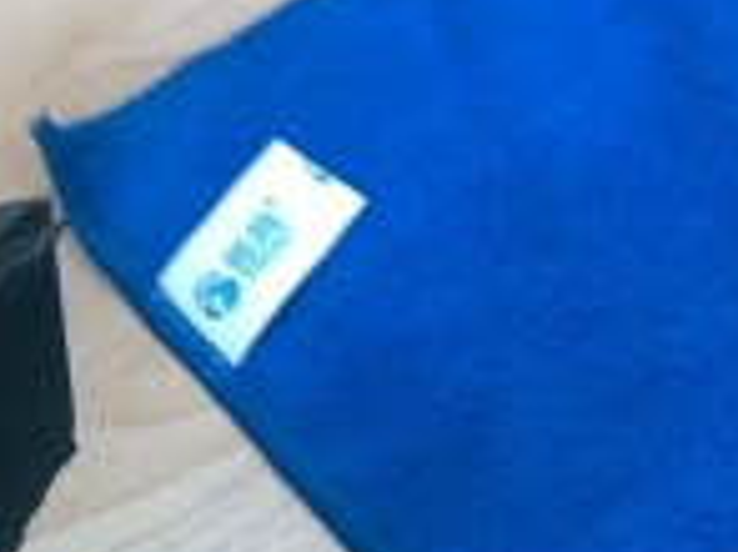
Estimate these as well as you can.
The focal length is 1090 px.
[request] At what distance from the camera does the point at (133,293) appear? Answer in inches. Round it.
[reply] 7 in.
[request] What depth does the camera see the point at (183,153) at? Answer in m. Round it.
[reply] 0.20 m.
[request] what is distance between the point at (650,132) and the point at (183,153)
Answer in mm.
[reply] 86 mm.
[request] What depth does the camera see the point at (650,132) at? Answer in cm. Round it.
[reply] 20 cm.
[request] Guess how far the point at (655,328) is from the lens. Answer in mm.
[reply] 181 mm.
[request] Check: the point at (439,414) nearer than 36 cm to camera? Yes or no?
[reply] Yes.
